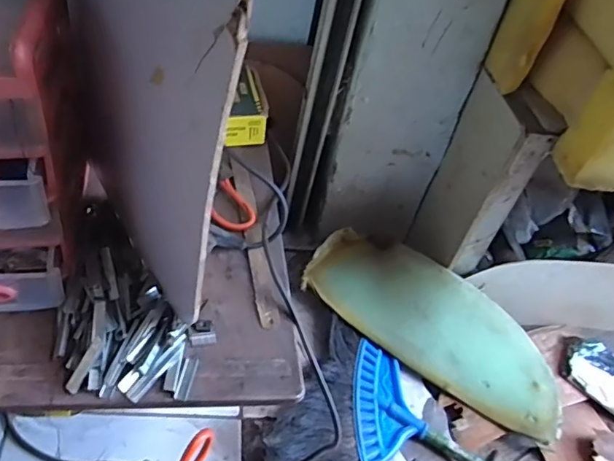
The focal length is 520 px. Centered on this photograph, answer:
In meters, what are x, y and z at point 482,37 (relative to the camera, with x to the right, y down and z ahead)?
(0.228, -0.254, 0.691)

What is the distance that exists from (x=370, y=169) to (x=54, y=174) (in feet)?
1.685

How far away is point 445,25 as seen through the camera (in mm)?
671

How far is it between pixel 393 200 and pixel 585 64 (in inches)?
14.36

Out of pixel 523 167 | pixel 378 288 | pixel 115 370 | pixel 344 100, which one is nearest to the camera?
pixel 115 370

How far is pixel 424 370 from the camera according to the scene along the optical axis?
32.23 inches

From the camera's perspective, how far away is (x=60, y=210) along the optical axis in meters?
0.478

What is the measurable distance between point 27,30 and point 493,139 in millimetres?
569

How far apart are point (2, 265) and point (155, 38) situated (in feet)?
0.919

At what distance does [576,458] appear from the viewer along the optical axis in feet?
2.657

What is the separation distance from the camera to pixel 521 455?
812 mm

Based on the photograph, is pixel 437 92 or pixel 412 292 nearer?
pixel 437 92

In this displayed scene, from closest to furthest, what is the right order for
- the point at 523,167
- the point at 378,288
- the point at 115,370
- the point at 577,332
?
the point at 115,370 → the point at 523,167 → the point at 378,288 → the point at 577,332

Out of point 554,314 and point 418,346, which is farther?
point 554,314

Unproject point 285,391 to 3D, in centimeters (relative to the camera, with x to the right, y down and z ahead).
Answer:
(-2.2, 14.8, 51.1)

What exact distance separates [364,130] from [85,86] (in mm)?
411

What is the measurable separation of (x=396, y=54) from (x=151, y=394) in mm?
513

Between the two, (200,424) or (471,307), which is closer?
(200,424)

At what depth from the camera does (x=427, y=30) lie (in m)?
0.676

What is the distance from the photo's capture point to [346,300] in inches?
33.21

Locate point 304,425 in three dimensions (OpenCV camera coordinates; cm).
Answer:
(-0.7, 24.8, 71.2)

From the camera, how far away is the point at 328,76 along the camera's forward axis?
0.725 metres

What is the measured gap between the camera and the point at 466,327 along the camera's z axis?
2.733 ft
